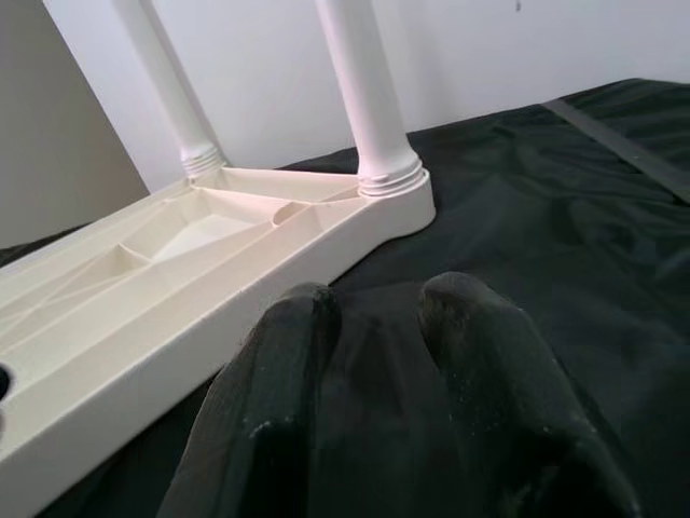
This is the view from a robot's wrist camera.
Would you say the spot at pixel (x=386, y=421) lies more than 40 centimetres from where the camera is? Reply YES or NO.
NO
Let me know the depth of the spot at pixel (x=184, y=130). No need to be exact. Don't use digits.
fifty-four centimetres
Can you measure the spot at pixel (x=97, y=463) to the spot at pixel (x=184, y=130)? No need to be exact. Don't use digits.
forty-two centimetres
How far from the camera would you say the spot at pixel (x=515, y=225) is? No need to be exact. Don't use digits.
twenty-nine centimetres
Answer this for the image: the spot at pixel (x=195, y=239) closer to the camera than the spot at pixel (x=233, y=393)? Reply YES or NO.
NO
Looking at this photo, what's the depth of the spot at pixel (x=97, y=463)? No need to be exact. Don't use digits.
twenty-one centimetres
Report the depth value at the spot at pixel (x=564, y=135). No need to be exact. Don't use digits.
forty-one centimetres
